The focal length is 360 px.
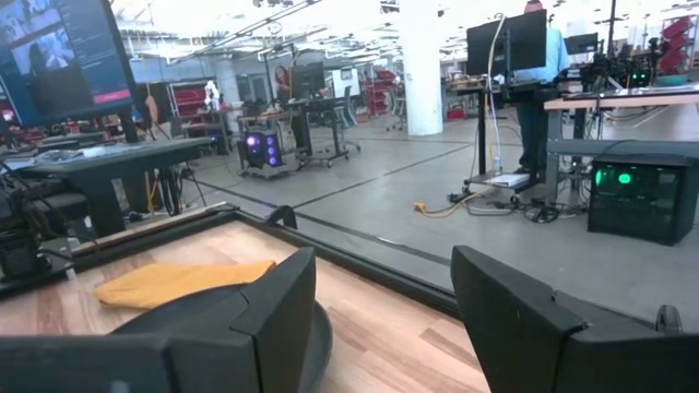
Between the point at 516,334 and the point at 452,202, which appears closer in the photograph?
the point at 516,334

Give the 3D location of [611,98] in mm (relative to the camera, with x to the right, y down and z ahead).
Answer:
(1451, -555, 1952)

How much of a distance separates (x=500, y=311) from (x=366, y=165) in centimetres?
438.1

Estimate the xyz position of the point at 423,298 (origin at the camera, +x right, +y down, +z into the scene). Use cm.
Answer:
(8.7, 12.0, 42.5)

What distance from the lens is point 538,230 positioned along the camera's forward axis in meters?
2.315

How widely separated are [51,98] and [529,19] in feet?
9.094

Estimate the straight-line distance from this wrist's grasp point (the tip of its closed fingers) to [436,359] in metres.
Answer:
0.282

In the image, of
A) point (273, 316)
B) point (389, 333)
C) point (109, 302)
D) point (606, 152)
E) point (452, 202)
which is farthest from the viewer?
point (452, 202)

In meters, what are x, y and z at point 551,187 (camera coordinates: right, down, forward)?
(1.437, -0.080, 2.524)

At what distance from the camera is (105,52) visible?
3.023ft

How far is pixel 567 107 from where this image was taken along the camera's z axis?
211.7cm

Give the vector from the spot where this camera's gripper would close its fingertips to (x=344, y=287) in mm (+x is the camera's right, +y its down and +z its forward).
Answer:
(-19, 104, 377)

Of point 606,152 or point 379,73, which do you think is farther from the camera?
point 379,73

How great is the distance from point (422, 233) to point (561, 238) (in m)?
0.859

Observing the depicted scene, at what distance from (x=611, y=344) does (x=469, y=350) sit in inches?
13.26

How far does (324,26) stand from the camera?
5.302 m

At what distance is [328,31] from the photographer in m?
5.340

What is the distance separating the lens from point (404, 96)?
5186mm

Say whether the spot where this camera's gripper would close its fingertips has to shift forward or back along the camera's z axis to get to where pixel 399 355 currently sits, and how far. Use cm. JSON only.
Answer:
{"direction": "forward", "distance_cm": 24.6}

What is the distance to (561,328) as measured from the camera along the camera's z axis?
6.0cm

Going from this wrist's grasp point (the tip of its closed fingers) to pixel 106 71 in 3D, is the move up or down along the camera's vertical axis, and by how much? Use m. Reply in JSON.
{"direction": "up", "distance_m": 0.360}

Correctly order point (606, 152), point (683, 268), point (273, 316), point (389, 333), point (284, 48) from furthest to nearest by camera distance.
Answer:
point (284, 48) > point (606, 152) > point (683, 268) > point (389, 333) > point (273, 316)

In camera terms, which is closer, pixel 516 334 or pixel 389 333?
pixel 516 334

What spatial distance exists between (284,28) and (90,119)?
482.1cm

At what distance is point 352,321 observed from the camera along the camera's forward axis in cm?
41.5

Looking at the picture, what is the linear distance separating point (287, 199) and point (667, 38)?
3.924 metres

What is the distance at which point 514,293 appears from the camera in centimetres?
7.3
